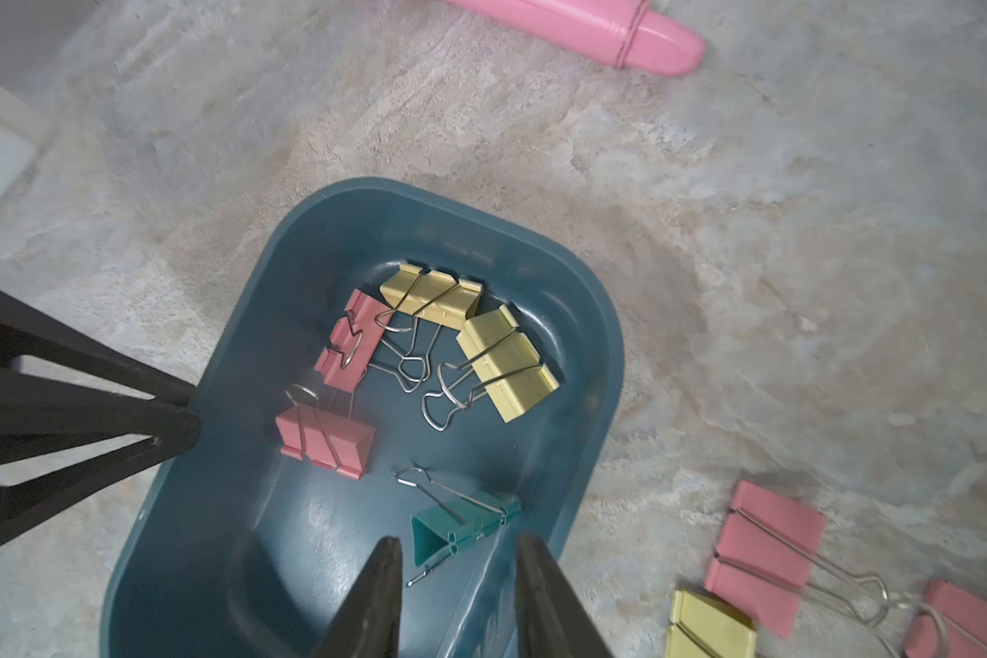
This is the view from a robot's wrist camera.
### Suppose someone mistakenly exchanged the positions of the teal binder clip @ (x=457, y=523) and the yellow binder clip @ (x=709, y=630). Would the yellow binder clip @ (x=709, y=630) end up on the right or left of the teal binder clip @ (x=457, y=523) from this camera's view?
Left

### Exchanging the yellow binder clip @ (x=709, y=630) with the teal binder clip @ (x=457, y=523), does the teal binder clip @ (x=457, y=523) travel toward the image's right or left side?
Right

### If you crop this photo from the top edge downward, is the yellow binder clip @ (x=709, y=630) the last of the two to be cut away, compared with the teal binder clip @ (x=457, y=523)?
Yes

